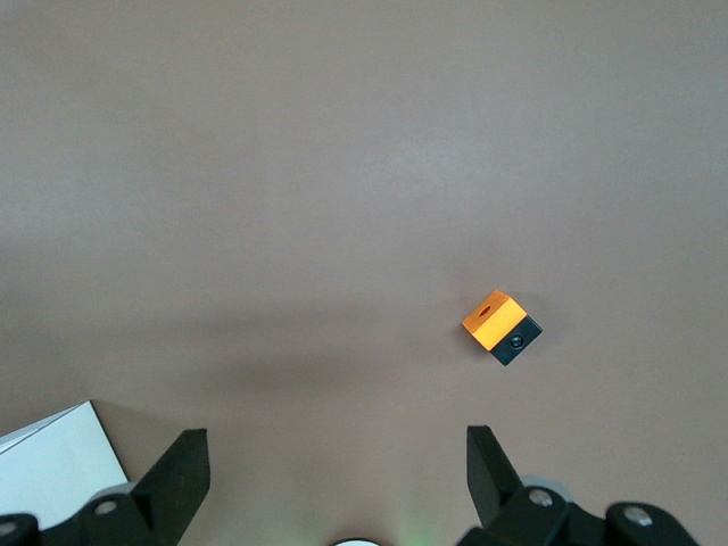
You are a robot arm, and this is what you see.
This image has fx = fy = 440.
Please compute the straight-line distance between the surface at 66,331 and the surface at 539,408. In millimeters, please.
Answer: 738 mm or so.
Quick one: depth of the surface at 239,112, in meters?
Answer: Roughly 0.630 m from the viewpoint.
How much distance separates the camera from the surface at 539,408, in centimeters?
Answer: Looks like 67.7 cm.
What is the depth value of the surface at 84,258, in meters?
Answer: The depth is 0.657 m.
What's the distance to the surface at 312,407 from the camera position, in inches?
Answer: 26.7 in from the camera.
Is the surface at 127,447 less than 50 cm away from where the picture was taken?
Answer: no
